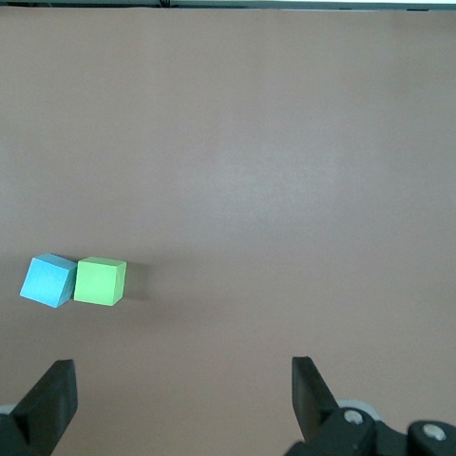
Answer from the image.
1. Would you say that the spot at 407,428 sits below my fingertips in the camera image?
Yes.
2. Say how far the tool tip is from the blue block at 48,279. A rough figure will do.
About 17 inches from the blue block at 48,279.
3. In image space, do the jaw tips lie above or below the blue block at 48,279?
In the picture, the jaw tips are below the blue block at 48,279.
